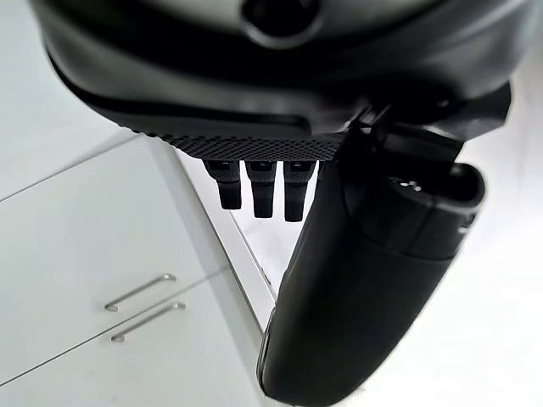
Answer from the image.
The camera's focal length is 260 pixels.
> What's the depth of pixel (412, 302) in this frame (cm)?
6.3 centimeters
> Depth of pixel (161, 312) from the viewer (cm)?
46.5 centimeters
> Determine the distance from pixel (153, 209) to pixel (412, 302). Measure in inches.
22.5 inches
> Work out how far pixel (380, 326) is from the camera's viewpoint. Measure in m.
0.068 meters
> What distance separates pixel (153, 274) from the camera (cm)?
49.3 centimeters
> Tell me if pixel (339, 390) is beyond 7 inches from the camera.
no
